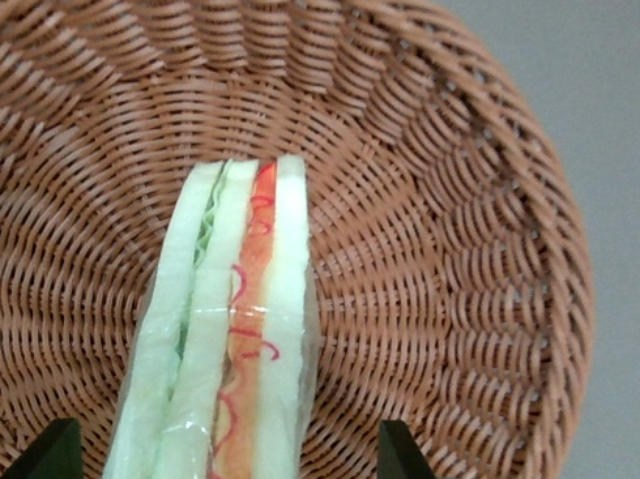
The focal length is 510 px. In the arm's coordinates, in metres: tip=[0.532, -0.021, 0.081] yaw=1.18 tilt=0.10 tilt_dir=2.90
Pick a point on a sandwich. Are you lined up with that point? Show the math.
Sandwich: pixel (229, 363)
Where the gripper would land: (233, 427)
Offset right in the image ≈ 0.000 m
Offset up in the image ≈ 0.026 m
Image right, in the arm's axes = (cos(yaw), sin(yaw)) = (cos(1.18), sin(1.18)) = (0.381, 0.925)
Image up, in the arm's axes = (-sin(yaw), cos(yaw)) = (-0.925, 0.381)
Move = offset right × image right + offset up × image up = 0.000 × (0.381, 0.925) + 0.026 × (-0.925, 0.381) = (-0.024, 0.010) m
New position = tip + move = (0.532, -0.021) + (-0.024, 0.010) = (0.508, -0.011) m
Distance to move = √((-0.024)² + 0.010²) = 0.026 m
Lined up (within 0.02 m)? 0.026 ≥ 0.02, so no
